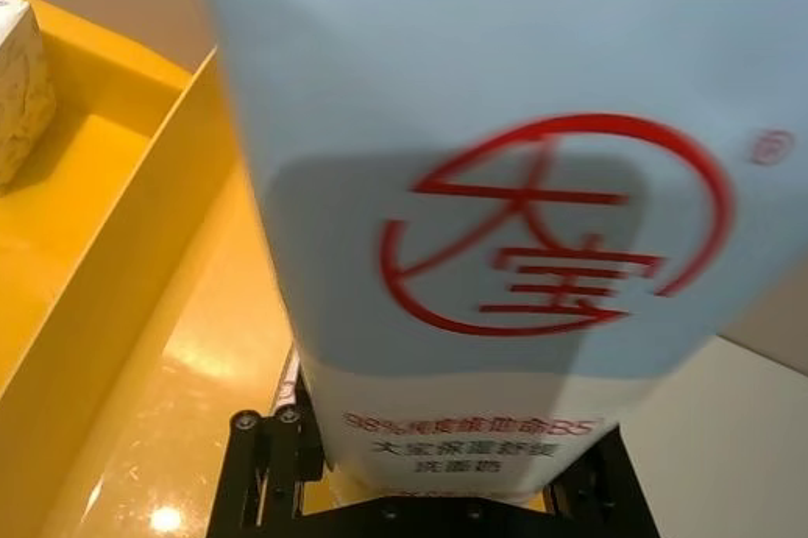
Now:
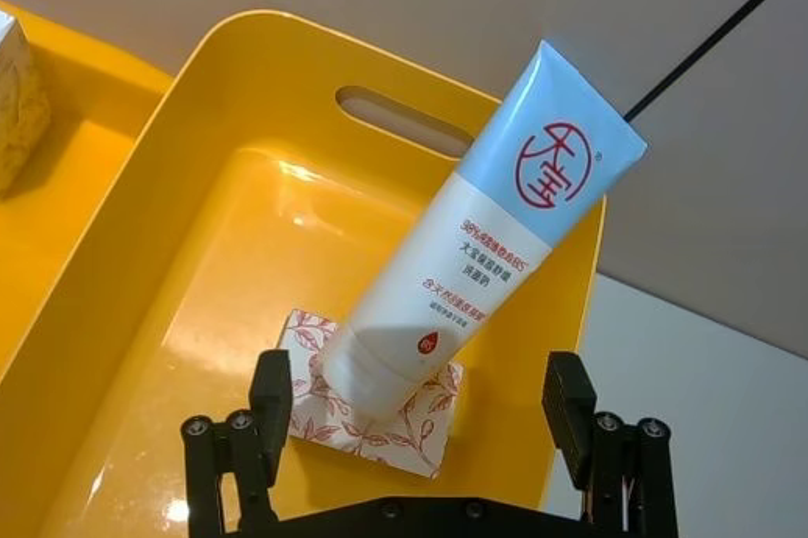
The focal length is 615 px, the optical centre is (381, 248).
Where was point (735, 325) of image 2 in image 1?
[742, 342]
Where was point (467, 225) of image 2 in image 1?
moved
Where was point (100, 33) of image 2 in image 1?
[111, 25]
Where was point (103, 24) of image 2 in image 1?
[115, 15]
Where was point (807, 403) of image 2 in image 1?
out of view
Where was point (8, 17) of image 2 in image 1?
[22, 3]
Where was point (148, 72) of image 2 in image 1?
[165, 66]
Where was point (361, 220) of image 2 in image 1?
hidden
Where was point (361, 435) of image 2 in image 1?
hidden
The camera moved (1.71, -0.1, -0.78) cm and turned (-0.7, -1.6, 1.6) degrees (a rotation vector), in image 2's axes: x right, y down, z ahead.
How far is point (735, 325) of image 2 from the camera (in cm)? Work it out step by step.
In image 1: (742, 342)
Lens distortion: small
With the camera's turn undone = (742, 342) rotated by (0.7, 1.6, -1.6) degrees = (767, 325)
Shift in x = 767 - 735 = 32 px
Pixels from centre = 767 - 381 = 386 px
Depth = (focal length · move right - pixels from centre · move ahead) / shift = (615 · 1.71 - 386 · (-0.78)) / 32 = (1051.65 - (-301.08)) / 32 = 1352.73 / 32 = 42.3 cm
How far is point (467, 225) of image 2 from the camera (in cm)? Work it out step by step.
In image 1: it moved, so can't triangulate
Depth by eye ≈ 22.5 cm
